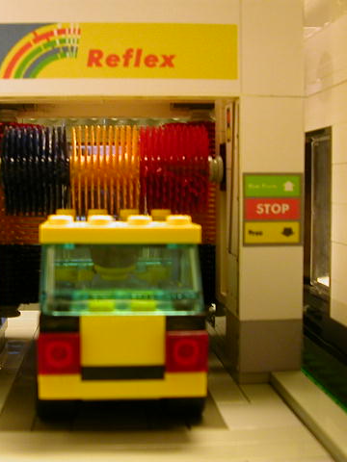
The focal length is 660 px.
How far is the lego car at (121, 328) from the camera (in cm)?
15.9
